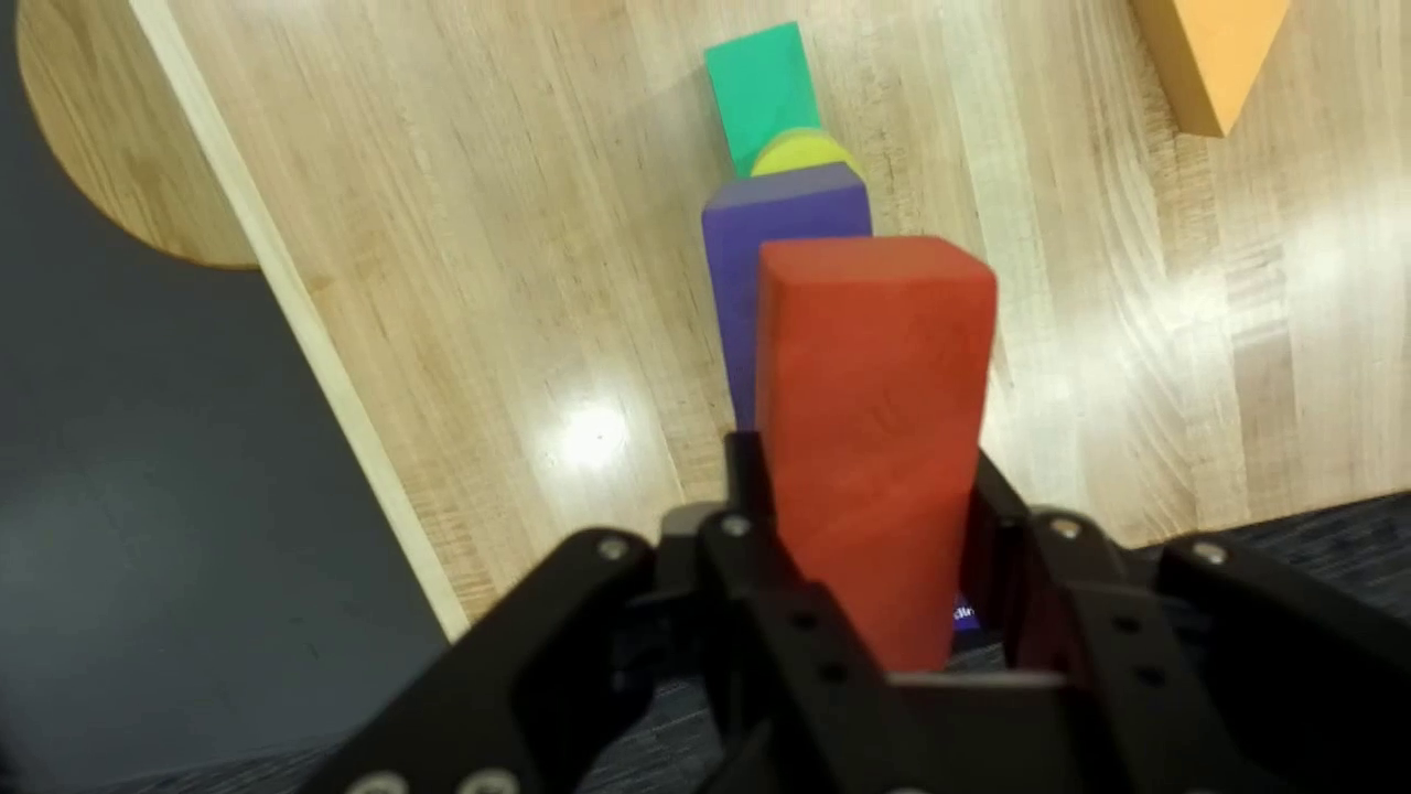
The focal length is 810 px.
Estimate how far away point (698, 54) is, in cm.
37.9
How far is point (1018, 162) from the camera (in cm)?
38.4
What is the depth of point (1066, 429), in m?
0.429
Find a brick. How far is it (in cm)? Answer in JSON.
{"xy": [876, 385], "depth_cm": 13.2}
